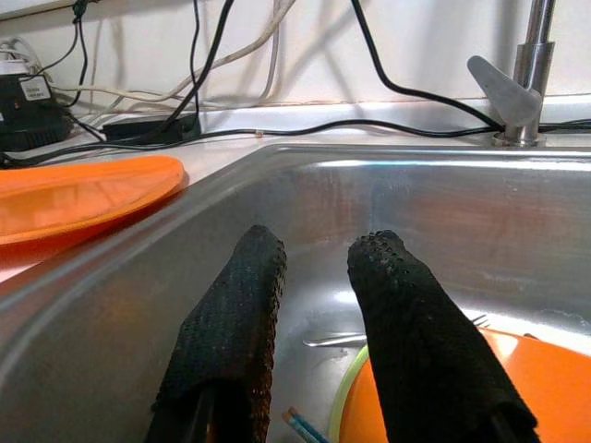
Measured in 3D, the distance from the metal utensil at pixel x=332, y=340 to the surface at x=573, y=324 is 22.6 cm.
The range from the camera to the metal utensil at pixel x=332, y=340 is 39.0 cm.
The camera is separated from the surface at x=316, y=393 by 33.7 cm.
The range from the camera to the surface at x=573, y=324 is 33.8 cm.
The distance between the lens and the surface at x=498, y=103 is 31.9 cm.
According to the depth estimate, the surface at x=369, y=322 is 9.1 cm from the camera.
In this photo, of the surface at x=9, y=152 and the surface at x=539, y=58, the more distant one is the surface at x=9, y=152.
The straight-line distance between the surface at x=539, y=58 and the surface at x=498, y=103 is 5.2 cm.
